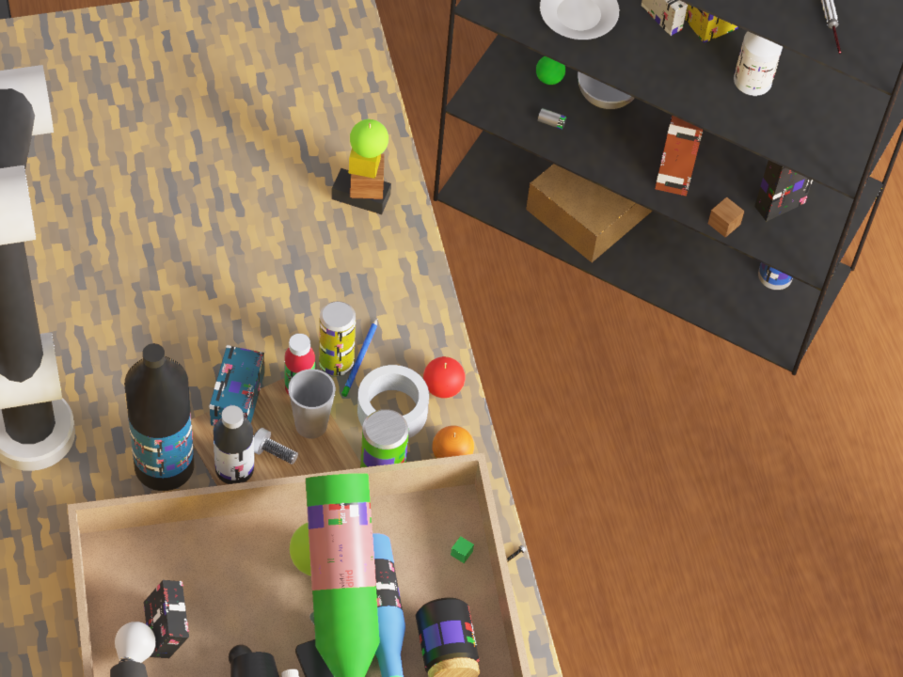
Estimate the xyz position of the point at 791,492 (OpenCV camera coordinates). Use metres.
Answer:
(0.641, 0.290, 4.267)

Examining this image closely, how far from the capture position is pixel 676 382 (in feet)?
14.378

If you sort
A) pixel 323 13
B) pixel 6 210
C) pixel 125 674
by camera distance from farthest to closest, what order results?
pixel 323 13, pixel 125 674, pixel 6 210

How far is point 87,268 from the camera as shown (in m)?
3.501

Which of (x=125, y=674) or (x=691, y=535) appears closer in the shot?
(x=125, y=674)

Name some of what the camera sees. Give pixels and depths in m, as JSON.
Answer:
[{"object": "can", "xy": [384, 439], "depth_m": 3.228}, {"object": "cube", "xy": [462, 549], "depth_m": 3.250}]

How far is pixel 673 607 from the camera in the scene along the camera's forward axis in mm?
4123

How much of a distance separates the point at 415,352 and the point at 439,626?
1.647 feet

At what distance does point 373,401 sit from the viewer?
3404 millimetres

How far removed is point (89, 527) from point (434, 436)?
1.724 ft

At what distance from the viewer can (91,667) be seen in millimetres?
3082

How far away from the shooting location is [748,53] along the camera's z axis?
3951 mm

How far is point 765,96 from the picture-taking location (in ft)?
13.220

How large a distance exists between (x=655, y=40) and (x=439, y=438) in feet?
3.594

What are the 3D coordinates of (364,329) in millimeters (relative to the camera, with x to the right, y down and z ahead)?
(-133, -14, 3472)

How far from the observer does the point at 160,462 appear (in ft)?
10.592

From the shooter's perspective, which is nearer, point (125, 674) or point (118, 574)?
point (125, 674)

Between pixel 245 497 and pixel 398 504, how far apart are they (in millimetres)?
226
